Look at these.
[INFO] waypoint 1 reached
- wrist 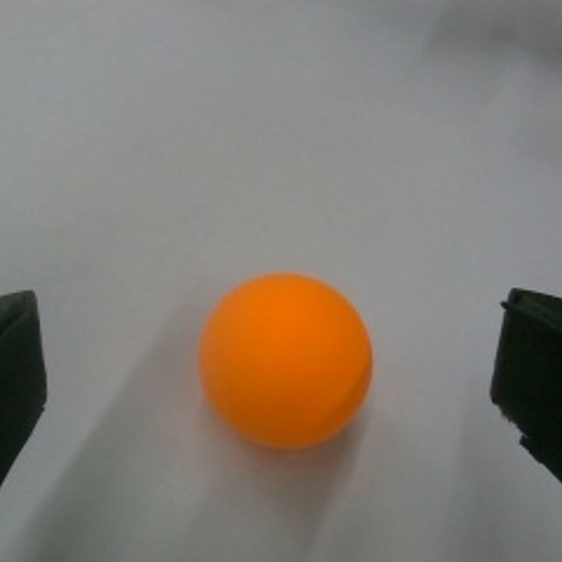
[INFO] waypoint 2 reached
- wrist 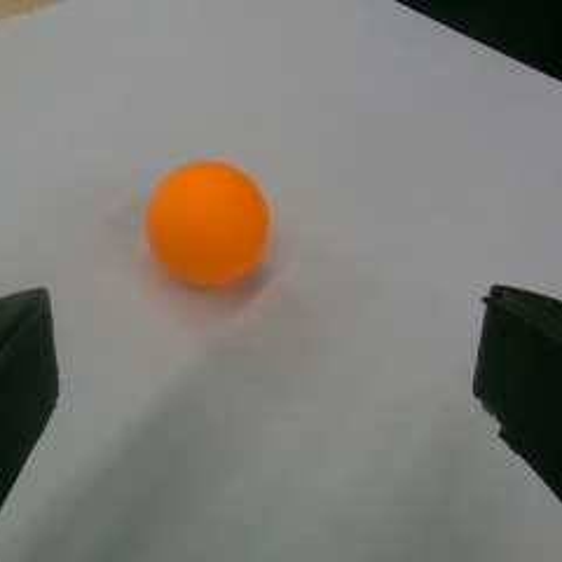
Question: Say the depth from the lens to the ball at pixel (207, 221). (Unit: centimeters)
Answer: Along the camera's viewing axis, the ball at pixel (207, 221) is 14.9 centimeters out.

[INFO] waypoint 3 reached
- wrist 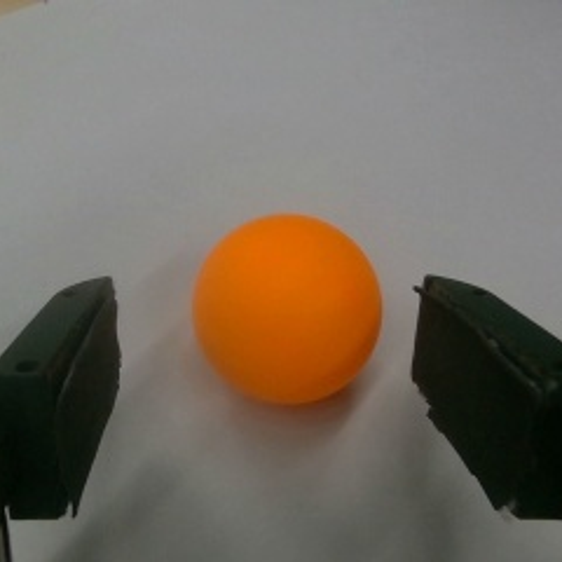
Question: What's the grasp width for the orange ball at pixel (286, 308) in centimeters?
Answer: For the orange ball at pixel (286, 308), the width is 3.7 centimeters.

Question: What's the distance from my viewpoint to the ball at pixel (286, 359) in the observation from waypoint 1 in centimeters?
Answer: The ball at pixel (286, 359) in the observation from waypoint 1 has a depth from the camera of 10.5 centimeters.

